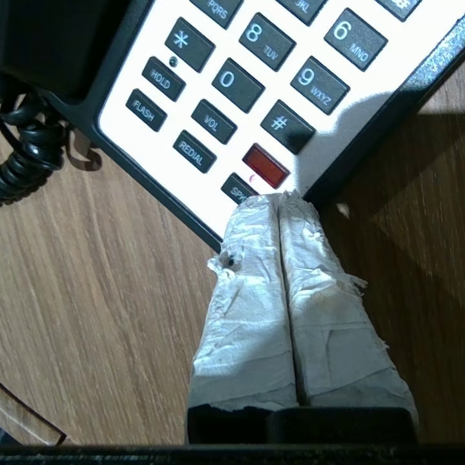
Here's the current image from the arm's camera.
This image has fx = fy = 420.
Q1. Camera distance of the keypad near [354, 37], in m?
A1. 0.111 metres

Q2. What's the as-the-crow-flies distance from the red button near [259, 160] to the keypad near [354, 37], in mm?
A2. 43 millimetres

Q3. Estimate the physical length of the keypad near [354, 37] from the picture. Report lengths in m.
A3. 0.014 metres

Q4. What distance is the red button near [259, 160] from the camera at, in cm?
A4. 13.1 centimetres

